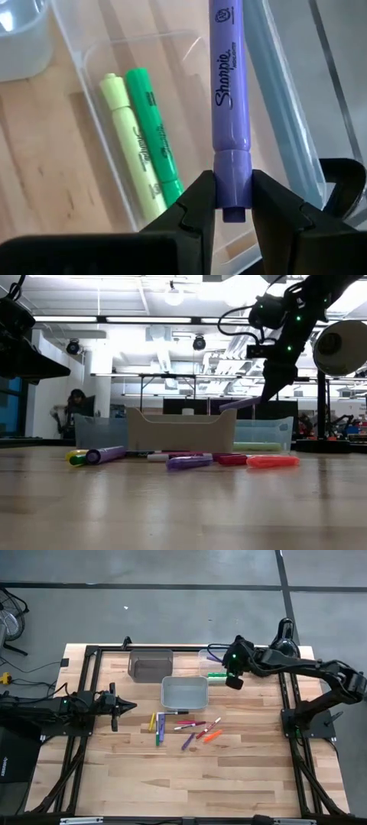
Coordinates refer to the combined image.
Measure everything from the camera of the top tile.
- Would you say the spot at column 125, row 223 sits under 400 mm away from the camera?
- yep
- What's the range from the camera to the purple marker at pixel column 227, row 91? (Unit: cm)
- roughly 10.3 cm
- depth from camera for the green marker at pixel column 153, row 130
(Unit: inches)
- roughly 7.9 in
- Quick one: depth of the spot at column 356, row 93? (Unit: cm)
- roughly 146.0 cm
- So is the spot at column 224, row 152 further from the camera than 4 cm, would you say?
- yep
